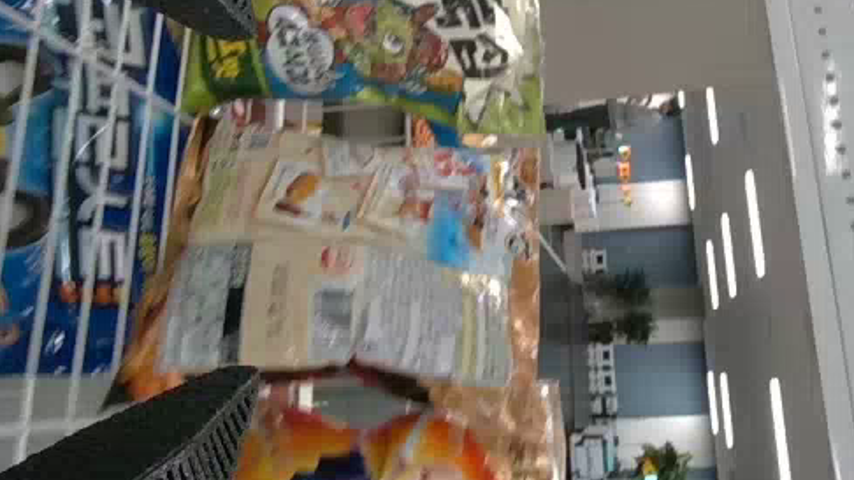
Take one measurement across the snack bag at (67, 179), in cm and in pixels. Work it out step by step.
True size ~ 17.4 cm
Edge pixels: (67, 53), (67, 370)
Size in the image = 370 - 53 = 317 px
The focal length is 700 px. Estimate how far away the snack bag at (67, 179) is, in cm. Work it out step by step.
Distance = focal length * true size / size in the image = 700 * 17.4 / 317 = 38.4 cm
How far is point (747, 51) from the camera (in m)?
1.922
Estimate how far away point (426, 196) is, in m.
0.372
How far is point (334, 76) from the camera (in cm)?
39.9
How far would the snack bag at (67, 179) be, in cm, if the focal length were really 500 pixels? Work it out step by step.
Distance = focal length * true size / size in the image = 500 * 17.4 / 317 = 27.4 cm
